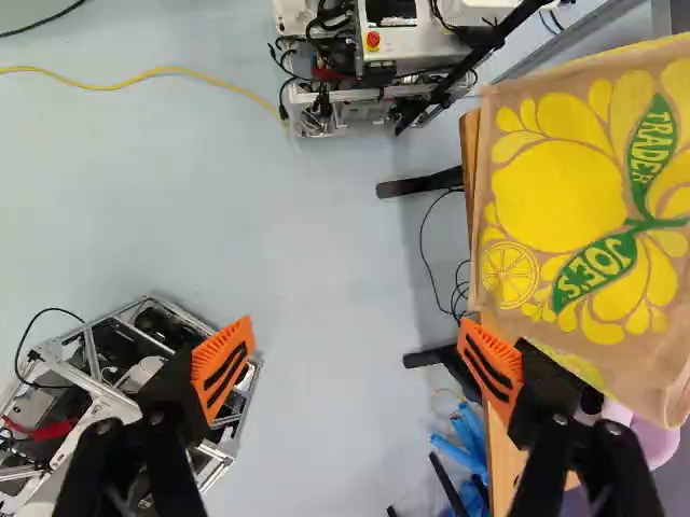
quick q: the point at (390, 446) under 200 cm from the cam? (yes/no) Yes.
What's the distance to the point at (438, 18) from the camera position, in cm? 61.1 cm.
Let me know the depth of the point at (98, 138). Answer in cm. 95.5 cm.
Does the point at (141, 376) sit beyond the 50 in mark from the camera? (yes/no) No.
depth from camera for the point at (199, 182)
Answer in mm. 1041 mm.
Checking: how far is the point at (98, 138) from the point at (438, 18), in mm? 1231 mm.
